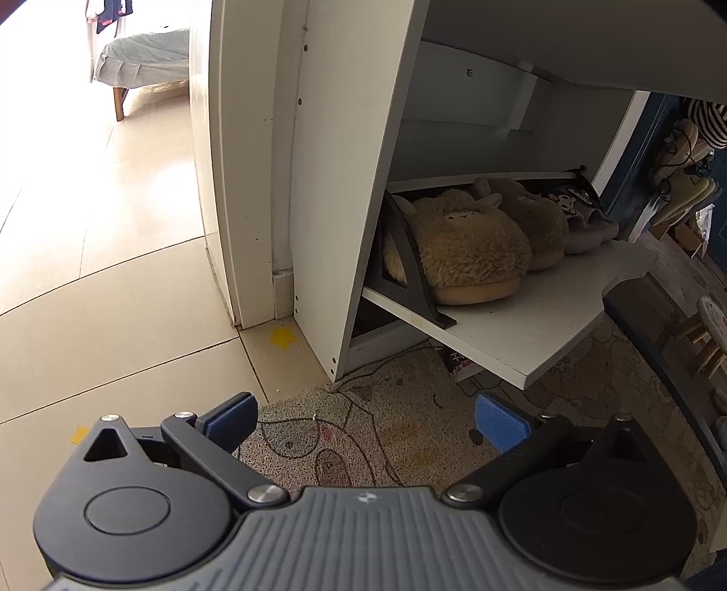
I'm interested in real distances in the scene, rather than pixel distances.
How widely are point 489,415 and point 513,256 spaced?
6.85 inches

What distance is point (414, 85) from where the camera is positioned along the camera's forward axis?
0.355 metres

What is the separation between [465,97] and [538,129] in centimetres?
22.5

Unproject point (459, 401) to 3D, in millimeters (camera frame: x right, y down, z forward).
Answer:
(149, 138, 515)

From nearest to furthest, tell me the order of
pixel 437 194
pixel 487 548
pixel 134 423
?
pixel 487 548
pixel 437 194
pixel 134 423

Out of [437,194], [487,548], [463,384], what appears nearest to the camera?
[487,548]

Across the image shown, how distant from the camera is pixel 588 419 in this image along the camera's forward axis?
52.0 cm

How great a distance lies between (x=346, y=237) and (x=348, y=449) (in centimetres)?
28.4

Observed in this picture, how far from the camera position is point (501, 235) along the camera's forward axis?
0.255m

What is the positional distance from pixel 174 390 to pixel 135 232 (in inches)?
17.65

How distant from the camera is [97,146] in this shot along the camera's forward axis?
962mm

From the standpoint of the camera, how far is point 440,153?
0.476m

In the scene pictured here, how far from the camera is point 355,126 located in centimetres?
24.7

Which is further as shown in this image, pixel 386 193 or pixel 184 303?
pixel 184 303

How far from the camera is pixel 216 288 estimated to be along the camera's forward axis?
0.589 metres

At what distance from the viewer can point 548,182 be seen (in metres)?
0.443

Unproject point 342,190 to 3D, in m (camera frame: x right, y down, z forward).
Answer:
(-0.021, -0.114, 0.298)

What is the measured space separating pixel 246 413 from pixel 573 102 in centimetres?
66.9

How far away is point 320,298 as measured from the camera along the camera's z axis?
0.437 metres

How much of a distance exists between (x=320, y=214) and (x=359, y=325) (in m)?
0.175

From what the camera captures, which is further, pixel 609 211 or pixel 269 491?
pixel 609 211

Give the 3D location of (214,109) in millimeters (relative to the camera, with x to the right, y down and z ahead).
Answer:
(-152, -207, 272)

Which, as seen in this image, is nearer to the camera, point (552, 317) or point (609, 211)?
point (552, 317)
